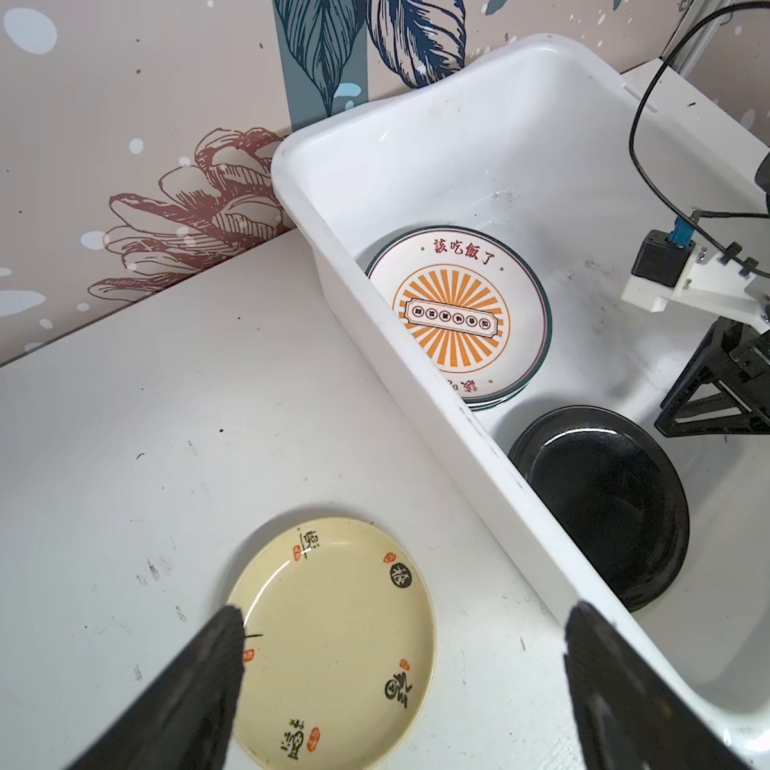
Left of the end effector or right of it, where's the pale yellow plate at (332, 600)?
Left.
Operator question: is the black plate at (597, 469) to the gripper's left in this view? Reply YES or NO.
NO.
Ignoring left-right and up-down, how far ahead of the fingers along the tool axis is the pale yellow plate at (332, 600)? Answer in millimetres.
About 161 millimeters.
How far forward until the jaws are level with the black plate at (597, 469)? Answer in millimetres.
About 238 millimeters.
